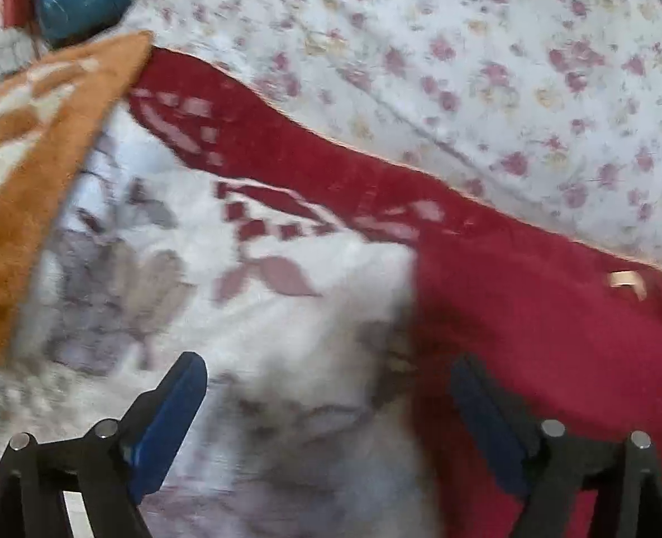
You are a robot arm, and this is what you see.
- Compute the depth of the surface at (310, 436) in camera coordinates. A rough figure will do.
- 153 millimeters
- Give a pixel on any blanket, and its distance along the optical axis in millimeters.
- (279, 334), 208 millimeters
